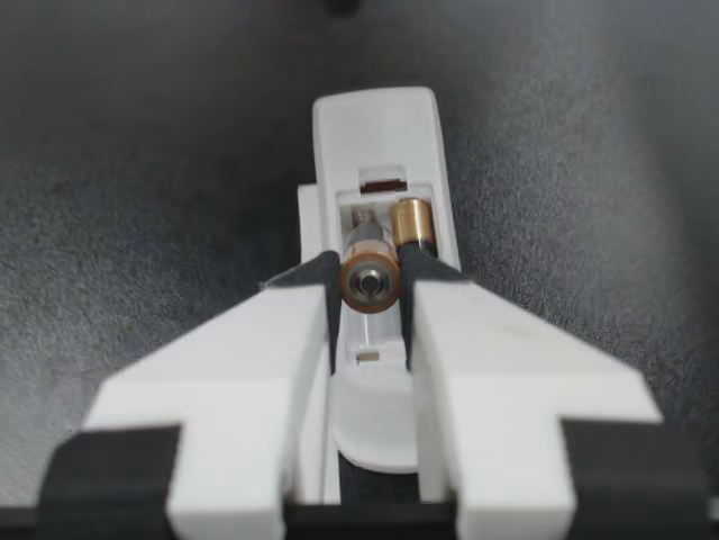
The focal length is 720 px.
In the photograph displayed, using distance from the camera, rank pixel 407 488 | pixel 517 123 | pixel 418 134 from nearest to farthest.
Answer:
pixel 407 488
pixel 418 134
pixel 517 123

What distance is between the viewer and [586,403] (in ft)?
0.21

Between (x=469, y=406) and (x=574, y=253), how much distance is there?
19.8 cm

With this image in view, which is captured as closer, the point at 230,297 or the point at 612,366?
the point at 612,366

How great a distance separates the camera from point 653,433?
61mm

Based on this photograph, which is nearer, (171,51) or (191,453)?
(191,453)

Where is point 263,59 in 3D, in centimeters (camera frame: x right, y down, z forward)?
(-4.0, -9.5, 30.6)

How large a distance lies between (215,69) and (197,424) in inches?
10.50

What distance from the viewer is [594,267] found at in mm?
247

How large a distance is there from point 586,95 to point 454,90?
0.172ft

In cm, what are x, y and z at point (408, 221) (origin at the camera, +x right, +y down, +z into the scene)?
(1.7, -1.9, 23.3)

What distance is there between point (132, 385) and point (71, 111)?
0.26 metres

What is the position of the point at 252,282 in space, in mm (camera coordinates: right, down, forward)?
(-37, 1, 252)

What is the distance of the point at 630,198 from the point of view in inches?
10.23

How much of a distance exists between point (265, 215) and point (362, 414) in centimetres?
9.3

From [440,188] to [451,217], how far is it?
0.41 inches

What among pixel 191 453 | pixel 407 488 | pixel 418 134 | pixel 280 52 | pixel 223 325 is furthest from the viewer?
pixel 280 52

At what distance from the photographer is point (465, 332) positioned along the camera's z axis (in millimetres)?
81

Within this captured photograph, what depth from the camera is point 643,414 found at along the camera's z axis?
6.3 cm

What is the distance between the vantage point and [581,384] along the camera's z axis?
6.7 centimetres

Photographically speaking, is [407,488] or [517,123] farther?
[517,123]

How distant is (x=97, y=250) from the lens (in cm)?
26.2

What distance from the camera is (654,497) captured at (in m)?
0.06
